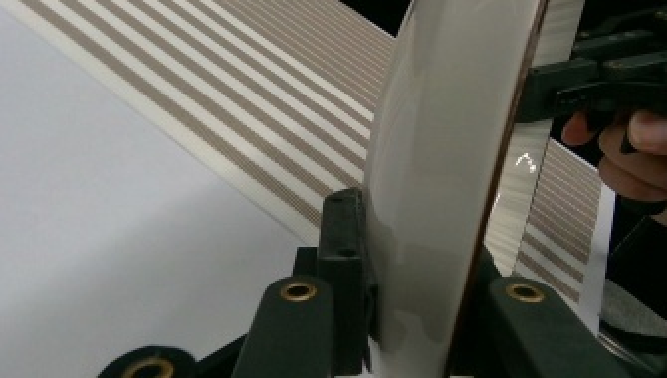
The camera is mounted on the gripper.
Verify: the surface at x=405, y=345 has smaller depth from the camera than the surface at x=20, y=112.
yes
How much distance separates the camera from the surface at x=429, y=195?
Approximately 7 cm.
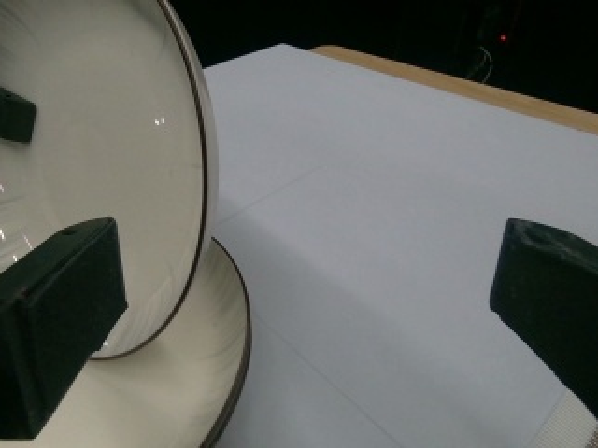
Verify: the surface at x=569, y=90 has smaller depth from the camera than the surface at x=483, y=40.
yes
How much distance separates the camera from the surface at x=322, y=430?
Approximately 18 cm.
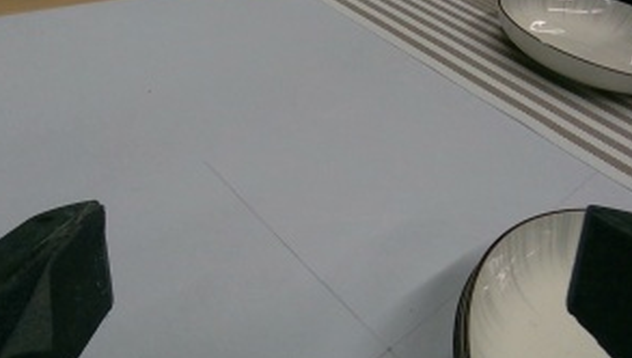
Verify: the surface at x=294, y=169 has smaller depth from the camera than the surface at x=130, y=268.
no
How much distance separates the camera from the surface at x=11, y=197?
Approximately 21 cm.
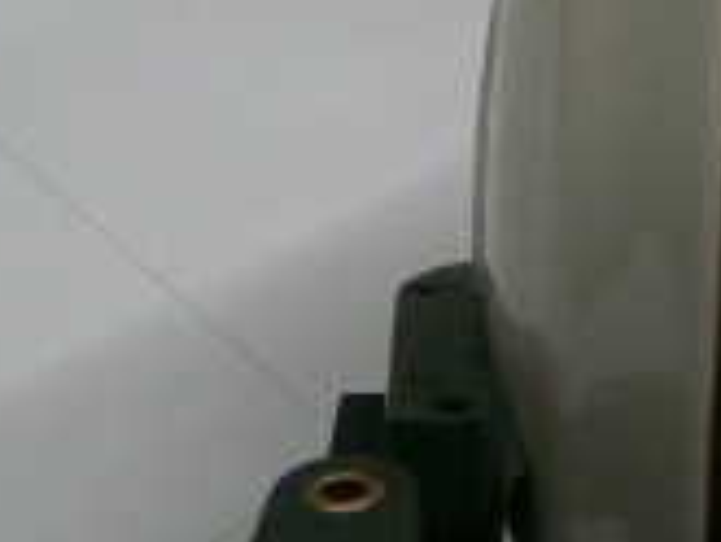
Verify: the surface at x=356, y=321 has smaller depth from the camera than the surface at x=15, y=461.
no
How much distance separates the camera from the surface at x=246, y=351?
Approximately 23 cm.
